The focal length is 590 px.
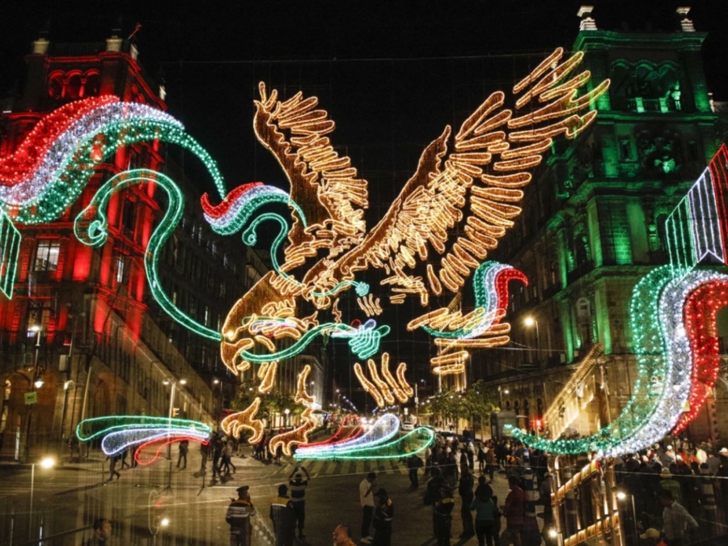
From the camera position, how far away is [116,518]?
1452 cm

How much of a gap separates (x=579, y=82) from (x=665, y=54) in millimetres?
35347

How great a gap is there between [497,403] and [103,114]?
44846mm

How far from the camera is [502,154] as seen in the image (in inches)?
513

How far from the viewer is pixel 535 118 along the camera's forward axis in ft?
40.0

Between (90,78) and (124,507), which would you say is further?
(90,78)

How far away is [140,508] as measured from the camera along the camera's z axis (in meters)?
16.1

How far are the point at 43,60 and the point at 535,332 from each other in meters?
43.7

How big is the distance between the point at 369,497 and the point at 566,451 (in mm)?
10515

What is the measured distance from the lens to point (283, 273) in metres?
15.7

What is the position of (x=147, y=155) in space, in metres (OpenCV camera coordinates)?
(-15.83, -8.58, 43.09)

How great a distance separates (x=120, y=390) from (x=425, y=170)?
96.5ft

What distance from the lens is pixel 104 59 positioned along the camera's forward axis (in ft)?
131

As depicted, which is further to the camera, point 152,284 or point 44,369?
point 44,369

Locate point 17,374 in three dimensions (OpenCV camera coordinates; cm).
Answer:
(-2027, 596, 3444)

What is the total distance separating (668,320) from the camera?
16.3 metres

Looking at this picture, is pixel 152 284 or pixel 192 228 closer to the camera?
pixel 152 284

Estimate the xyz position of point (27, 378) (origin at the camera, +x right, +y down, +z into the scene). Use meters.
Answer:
(-19.59, 6.12, 34.25)

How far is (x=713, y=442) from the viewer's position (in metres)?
34.8

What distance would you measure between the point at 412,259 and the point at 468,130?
12.8ft

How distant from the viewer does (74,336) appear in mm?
32688

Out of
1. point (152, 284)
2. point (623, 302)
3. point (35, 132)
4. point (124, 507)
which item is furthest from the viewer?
point (623, 302)

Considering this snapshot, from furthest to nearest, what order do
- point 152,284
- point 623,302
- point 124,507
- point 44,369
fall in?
point 623,302, point 44,369, point 124,507, point 152,284
